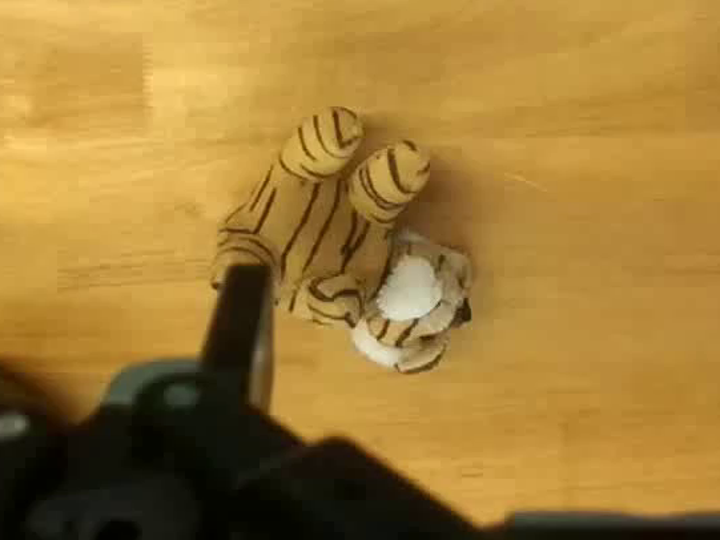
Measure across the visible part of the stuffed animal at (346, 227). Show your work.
Physical span ≈ 11.0 cm
Opposite edges: (257, 185), (468, 286)
Span in the image = √((468 − 257)² + (286 − 185)²) = 234 px
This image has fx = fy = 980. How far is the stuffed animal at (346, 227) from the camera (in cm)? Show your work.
Distance from the camera = focal length × physical span / span in the image = 980 × 11.0 / 234 = 46.1 cm
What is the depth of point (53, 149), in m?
0.480
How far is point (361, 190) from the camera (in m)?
0.441
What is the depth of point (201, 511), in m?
0.107
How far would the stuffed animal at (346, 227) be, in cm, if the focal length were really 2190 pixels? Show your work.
Distance from the camera = focal length × physical span / span in the image = 2190 × 11.0 / 234 = 102.9 cm
